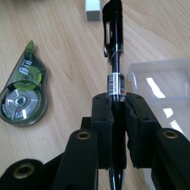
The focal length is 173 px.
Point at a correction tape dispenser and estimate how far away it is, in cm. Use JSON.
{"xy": [22, 93], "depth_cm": 17.7}
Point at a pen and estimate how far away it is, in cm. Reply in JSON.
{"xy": [114, 59], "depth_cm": 11.1}
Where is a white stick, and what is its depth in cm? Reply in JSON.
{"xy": [93, 9], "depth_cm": 21.0}
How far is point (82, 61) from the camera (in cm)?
20.6
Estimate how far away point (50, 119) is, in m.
0.181
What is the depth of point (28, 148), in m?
0.170
